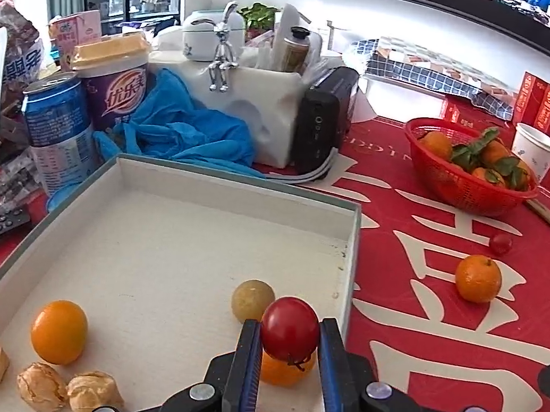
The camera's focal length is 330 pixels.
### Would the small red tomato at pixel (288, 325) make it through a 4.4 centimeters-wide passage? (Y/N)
Y

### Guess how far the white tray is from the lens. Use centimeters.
22.0 centimeters

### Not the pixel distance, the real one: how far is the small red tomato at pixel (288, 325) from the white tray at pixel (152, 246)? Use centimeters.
14.9 centimeters

